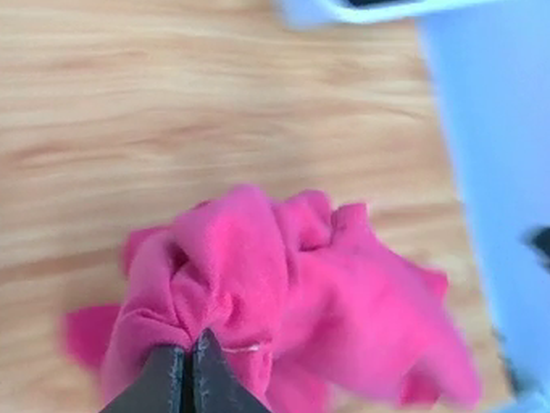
- Need depth of the spot at [155, 37] from the camera.
Options: 0.616 m | 0.331 m
- 0.616 m
- Pick the nearer of the spot at [220, 41] and the spot at [195, 333].
Options: the spot at [220, 41] | the spot at [195, 333]
- the spot at [195, 333]
- Looking at this photo, what's the depth of the basket at [312, 5]?
Options: 0.936 m | 0.650 m | 0.452 m | 1.347 m
- 0.650 m
- I need to know: is the spot at [397, 60] over 0.4 m from the camera?
Options: Yes | No
- Yes
- What distance separates the spot at [131, 0] from the camera?
Options: 2.433 m | 0.305 m | 1.217 m | 0.609 m
- 0.609 m
- Find out if the spot at [536, 313] is farther than 0.6 m from the camera
Options: No | Yes
- Yes
